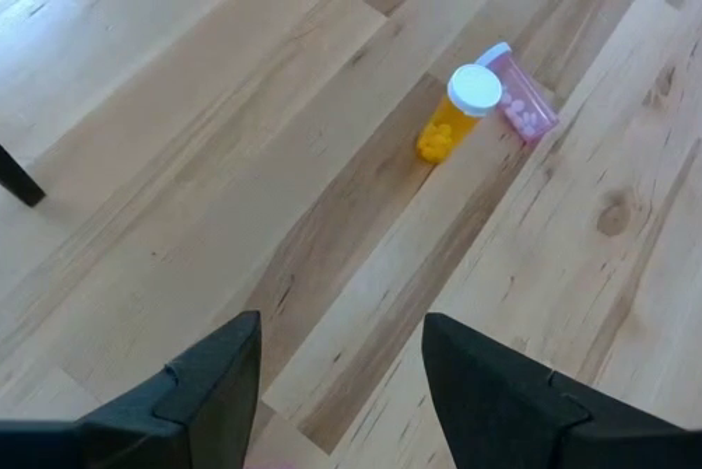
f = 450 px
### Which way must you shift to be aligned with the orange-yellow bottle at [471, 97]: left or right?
right

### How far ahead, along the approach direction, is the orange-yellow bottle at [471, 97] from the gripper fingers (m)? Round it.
0.15 m

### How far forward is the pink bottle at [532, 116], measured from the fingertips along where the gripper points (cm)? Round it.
21 cm

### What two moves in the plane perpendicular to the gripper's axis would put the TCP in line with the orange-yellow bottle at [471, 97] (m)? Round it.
right: 0.07 m and up: 0.05 m

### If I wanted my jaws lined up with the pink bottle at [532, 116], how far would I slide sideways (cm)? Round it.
right: 13 cm

